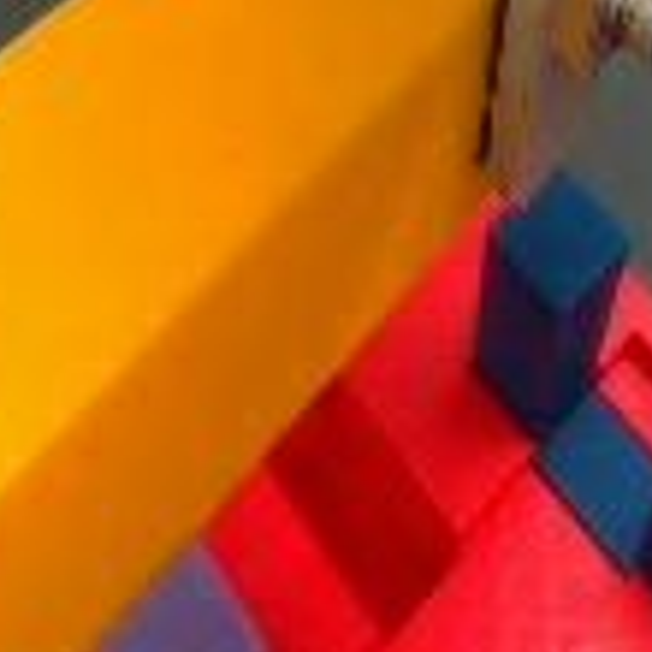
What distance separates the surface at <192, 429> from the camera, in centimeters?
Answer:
12.2 cm
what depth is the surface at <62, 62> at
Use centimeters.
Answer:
12.2 cm
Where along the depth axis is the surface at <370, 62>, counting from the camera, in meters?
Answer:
0.124 m
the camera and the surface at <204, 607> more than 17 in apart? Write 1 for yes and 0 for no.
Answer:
0
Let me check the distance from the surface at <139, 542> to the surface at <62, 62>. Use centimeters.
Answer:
4.8 cm
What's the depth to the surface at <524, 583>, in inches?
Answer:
11.4 in
